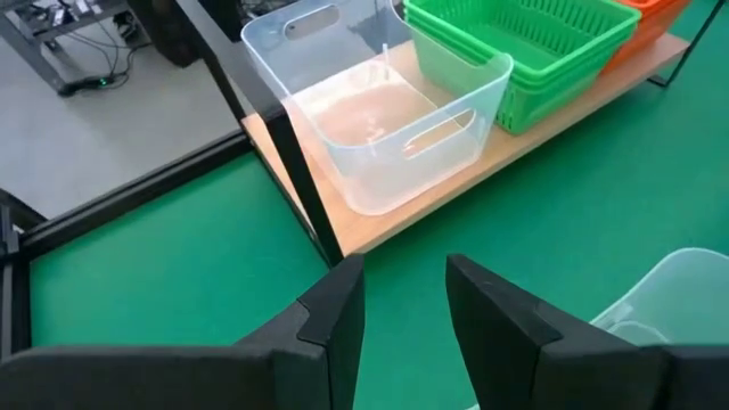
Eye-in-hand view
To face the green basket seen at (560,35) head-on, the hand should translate 16 cm to the right and 9 cm up.
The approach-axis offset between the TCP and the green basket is 26 cm.
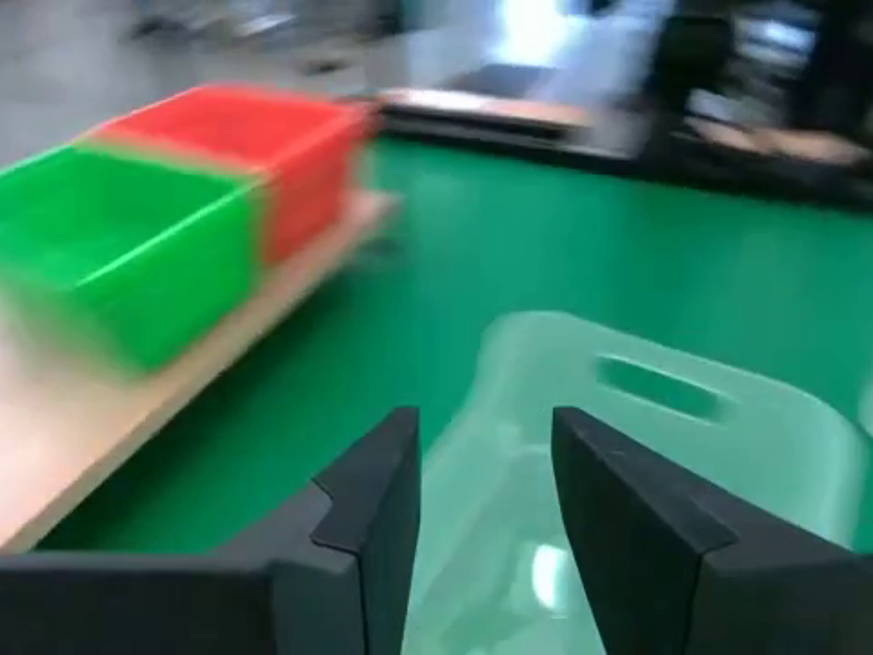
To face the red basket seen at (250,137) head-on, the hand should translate 15 cm to the left and 4 cm up.
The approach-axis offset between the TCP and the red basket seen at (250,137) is 38 cm.
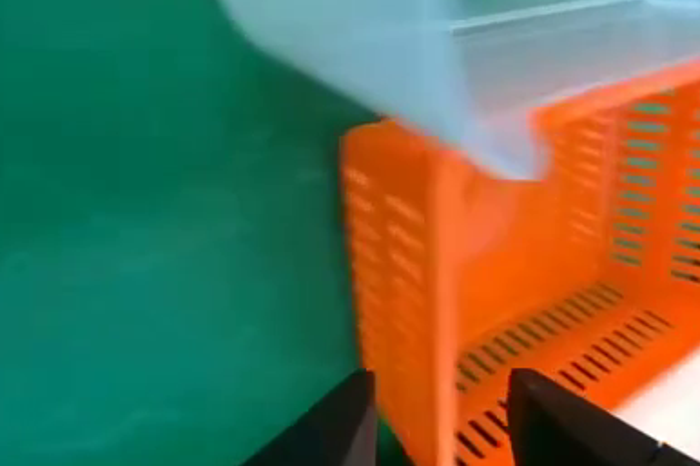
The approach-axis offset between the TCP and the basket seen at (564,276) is 13 cm.
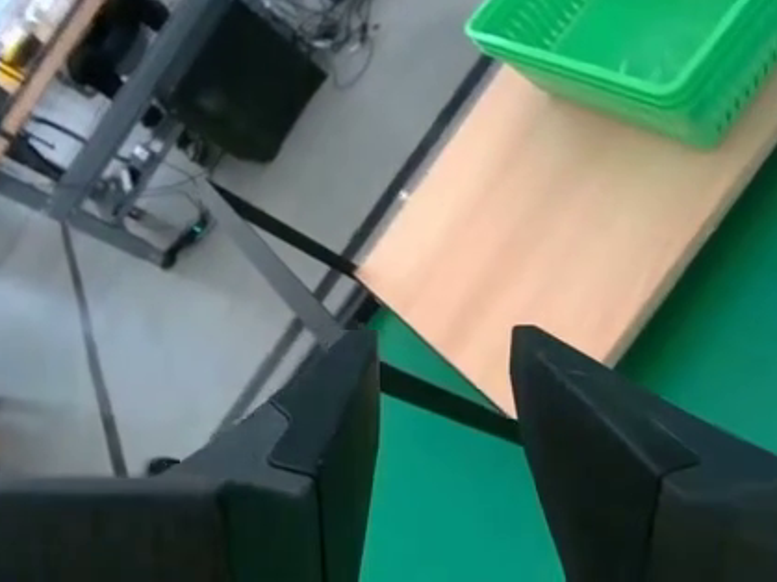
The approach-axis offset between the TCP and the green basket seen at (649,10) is 28 cm.
